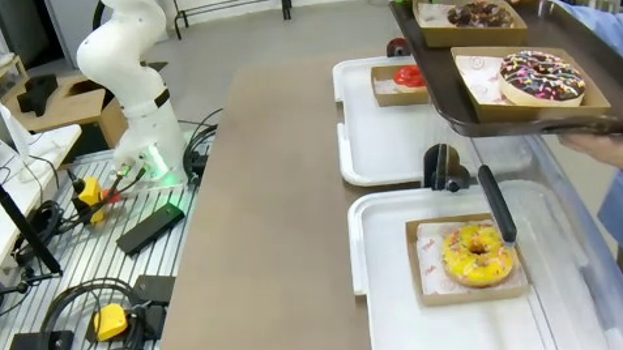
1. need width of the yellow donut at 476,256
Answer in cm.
8.8
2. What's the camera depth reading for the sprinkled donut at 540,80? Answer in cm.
45.4
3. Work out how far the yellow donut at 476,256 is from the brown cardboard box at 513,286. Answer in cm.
6.1
